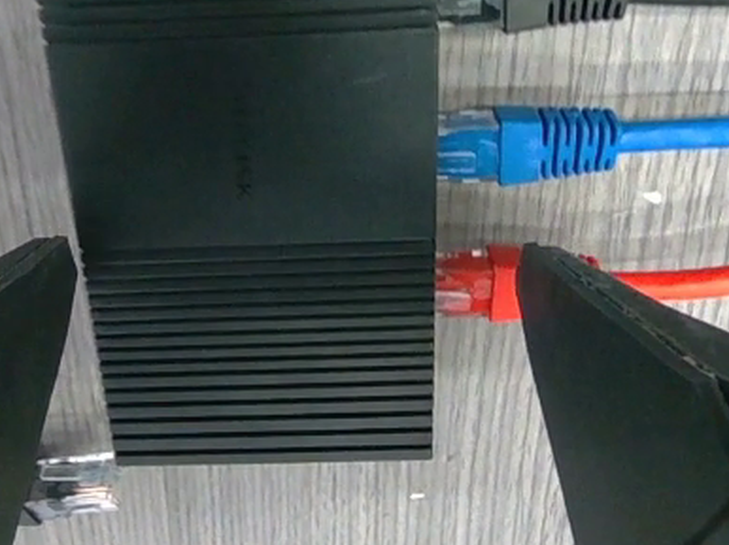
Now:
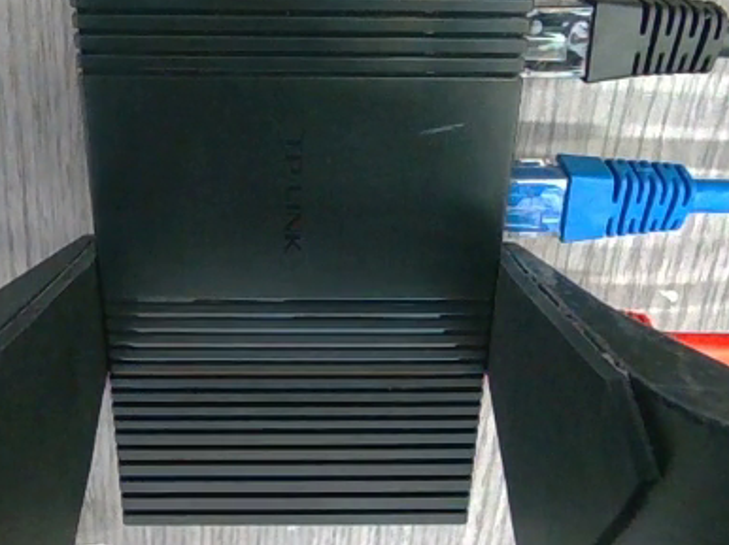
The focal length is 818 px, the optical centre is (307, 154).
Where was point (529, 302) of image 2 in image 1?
on the gripper
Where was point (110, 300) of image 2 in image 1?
moved
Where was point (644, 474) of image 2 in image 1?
on the gripper
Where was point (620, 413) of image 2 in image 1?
on the gripper
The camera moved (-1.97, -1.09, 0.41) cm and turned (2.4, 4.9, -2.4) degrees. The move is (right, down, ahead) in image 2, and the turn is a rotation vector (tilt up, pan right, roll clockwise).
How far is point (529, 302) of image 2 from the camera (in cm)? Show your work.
Same point in image 1: it moves with the camera, so can't triangulate
Depth by eye ≈ 11.1 cm
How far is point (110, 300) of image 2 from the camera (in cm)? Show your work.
Same point in image 1: it moved, so can't triangulate
Depth by eye ≈ 13.3 cm
